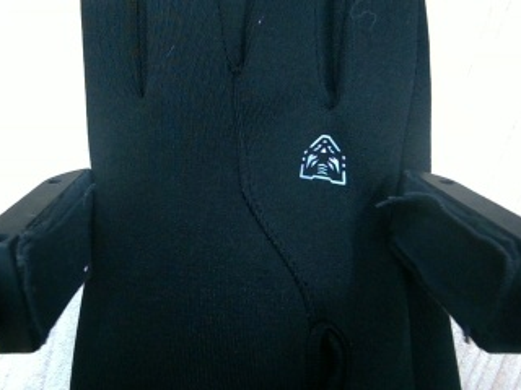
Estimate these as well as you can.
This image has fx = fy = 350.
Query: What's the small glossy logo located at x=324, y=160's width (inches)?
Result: 0.5 inches
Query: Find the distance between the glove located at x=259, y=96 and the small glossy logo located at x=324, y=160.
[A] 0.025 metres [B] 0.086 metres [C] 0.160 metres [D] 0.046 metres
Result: A
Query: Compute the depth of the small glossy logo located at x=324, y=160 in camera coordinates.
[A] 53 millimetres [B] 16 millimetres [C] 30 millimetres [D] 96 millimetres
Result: D
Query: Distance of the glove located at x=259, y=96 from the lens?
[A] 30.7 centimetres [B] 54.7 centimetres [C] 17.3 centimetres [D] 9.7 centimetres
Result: D
